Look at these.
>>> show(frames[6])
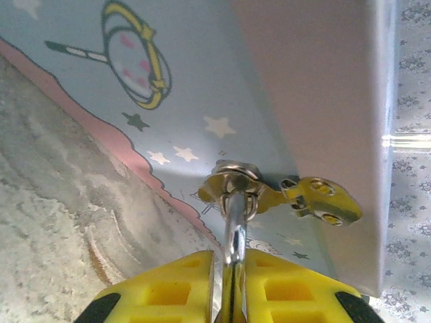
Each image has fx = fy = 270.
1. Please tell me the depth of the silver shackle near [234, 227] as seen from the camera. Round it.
Approximately 7 cm
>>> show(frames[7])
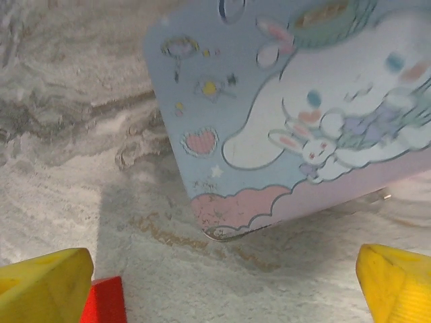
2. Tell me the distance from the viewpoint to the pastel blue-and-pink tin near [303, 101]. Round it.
Approximately 12 cm
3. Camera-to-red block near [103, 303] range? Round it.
Approximately 20 cm
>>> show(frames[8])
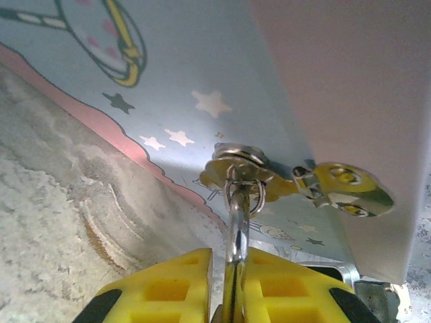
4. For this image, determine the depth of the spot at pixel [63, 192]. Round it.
Approximately 7 cm
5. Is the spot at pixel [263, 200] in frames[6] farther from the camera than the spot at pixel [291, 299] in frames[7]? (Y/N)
N
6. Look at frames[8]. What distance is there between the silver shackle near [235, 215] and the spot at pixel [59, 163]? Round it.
Approximately 5 cm
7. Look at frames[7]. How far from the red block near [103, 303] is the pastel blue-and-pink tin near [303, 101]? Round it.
Approximately 20 cm
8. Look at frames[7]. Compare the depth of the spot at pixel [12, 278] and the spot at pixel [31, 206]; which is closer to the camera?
The spot at pixel [12, 278]
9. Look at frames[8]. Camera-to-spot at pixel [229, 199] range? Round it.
Approximately 7 cm
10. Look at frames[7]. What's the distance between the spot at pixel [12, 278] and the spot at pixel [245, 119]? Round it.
Approximately 10 cm
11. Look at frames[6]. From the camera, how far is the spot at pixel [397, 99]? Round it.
Approximately 65 cm
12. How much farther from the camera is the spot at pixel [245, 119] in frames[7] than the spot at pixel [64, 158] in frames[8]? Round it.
6 cm
